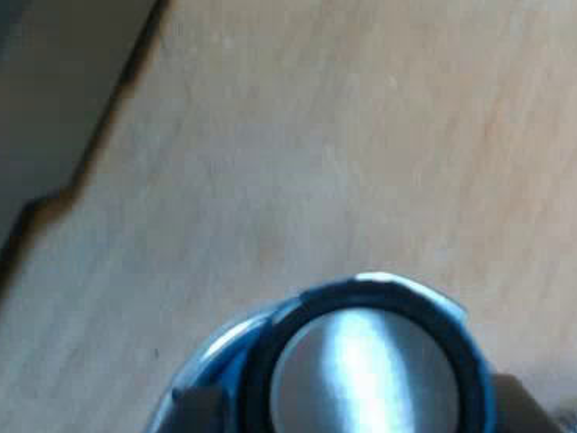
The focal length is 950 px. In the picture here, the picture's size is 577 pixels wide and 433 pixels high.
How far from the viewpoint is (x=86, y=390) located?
209 millimetres

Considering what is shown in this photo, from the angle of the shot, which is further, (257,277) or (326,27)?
(326,27)

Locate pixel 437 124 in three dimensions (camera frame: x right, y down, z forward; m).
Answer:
(0.035, -0.022, 0.226)

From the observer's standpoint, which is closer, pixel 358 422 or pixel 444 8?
pixel 358 422

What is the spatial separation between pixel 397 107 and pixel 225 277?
0.058 m

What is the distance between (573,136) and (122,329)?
113mm

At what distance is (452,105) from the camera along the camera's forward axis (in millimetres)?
227

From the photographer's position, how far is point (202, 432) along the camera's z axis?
0.101 metres

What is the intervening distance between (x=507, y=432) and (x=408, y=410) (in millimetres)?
16

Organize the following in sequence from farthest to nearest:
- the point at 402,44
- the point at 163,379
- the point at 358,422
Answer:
the point at 402,44, the point at 163,379, the point at 358,422

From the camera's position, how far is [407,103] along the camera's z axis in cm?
22.8

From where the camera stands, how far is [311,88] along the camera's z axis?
9.11 inches

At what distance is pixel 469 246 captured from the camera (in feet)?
0.703

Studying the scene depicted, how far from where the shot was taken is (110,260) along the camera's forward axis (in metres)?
0.219

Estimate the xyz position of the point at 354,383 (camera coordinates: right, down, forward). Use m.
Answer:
(0.006, 0.016, 0.088)

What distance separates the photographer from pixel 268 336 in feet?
0.299

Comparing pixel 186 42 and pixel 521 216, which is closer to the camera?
pixel 521 216

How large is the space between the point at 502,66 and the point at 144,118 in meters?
0.088

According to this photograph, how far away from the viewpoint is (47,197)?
22.5 cm

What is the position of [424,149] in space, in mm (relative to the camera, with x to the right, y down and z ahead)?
(32, -16, 224)

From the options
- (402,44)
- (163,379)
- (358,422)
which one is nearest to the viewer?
(358,422)

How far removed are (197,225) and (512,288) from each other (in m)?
0.073
